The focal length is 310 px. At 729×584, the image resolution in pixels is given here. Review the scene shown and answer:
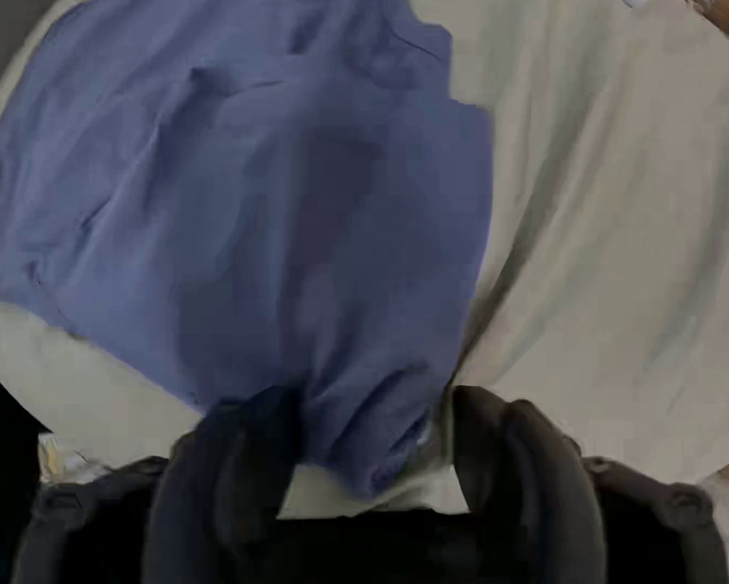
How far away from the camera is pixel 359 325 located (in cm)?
11.4

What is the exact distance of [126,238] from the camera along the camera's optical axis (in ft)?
0.386

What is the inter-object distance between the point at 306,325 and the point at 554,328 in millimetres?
99

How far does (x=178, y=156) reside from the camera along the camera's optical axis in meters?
0.116

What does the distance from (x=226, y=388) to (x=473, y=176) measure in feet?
0.440

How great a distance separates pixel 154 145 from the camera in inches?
4.42

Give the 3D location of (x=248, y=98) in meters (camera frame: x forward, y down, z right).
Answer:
(0.112, -0.084, -0.052)

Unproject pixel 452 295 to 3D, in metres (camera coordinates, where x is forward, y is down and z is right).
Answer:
(0.112, 0.002, 0.033)

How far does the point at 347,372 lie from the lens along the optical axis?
112 millimetres

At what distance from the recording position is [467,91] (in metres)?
0.108

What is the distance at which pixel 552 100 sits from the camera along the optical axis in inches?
4.01

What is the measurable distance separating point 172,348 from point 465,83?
6.88 inches

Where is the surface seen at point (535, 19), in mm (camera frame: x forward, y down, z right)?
(103, -143, 92)

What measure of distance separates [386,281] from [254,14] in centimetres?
15.1

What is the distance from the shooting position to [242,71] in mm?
110

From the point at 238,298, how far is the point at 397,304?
64mm

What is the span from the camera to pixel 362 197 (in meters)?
0.115

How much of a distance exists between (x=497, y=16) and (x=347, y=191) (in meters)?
0.129
